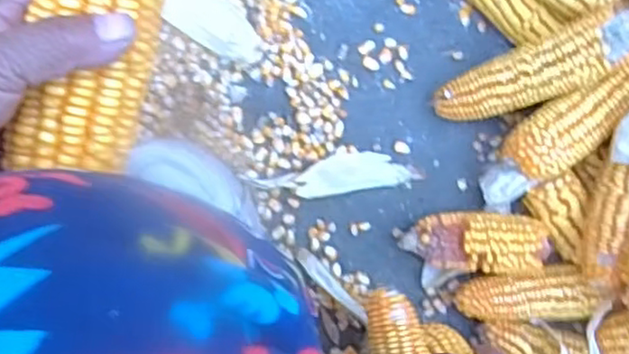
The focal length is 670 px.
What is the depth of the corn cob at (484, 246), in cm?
58.3
